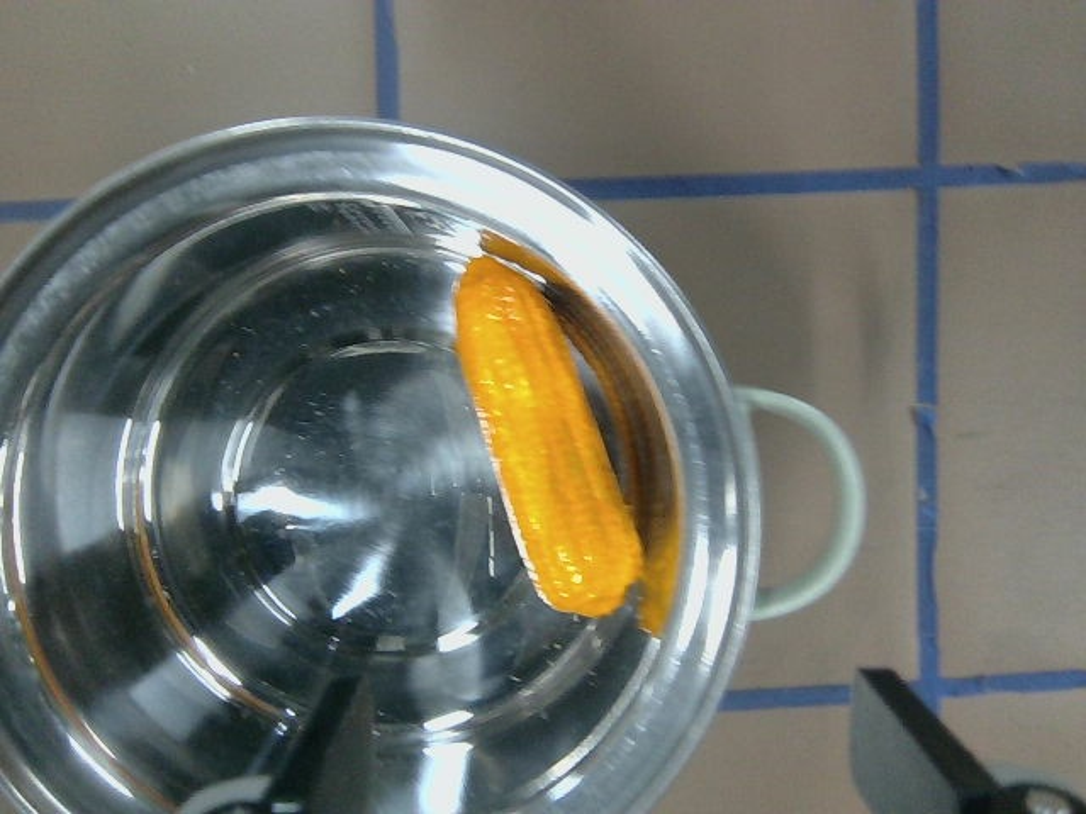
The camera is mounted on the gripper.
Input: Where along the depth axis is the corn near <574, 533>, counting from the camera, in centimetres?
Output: Approximately 26 centimetres.
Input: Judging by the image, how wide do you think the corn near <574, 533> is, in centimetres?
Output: Looks like 4 centimetres.
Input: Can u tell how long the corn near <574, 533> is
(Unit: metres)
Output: close to 0.13 metres
